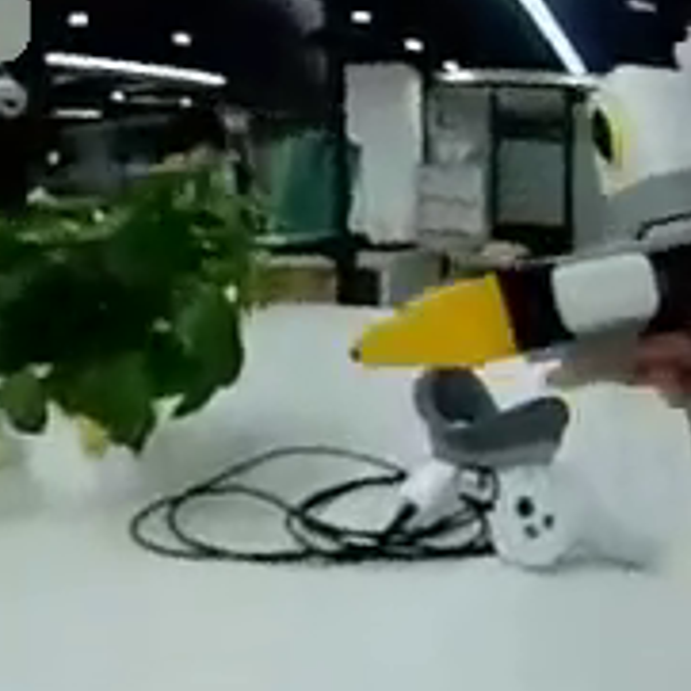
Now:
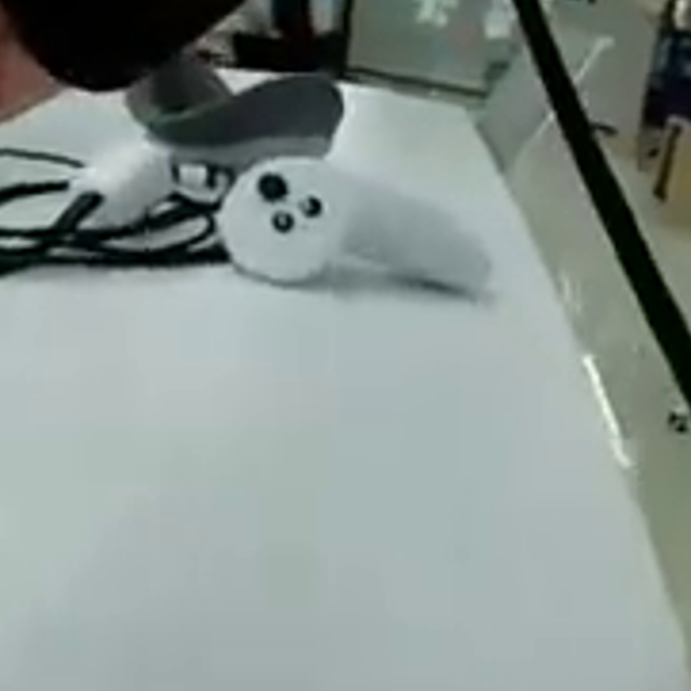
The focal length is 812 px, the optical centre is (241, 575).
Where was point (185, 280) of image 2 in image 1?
[470, 568]
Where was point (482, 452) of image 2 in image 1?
[637, 683]
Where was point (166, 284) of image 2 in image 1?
[458, 572]
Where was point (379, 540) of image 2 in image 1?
out of view
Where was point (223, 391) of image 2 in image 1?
[499, 651]
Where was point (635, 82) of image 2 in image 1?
out of view
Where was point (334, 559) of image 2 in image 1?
out of view
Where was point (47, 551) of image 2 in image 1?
out of view
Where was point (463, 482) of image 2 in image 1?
out of view
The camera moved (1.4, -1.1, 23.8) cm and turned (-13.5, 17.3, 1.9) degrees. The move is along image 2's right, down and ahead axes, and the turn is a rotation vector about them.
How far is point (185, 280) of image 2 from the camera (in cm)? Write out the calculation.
Same point in image 1: (470, 568)
Lens distortion: too large to triangulate
Depth ≈ 36.0 cm
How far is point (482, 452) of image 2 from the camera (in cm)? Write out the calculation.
Same point in image 1: (637, 683)
Lens distortion: too large to triangulate
Depth ≈ 26.7 cm
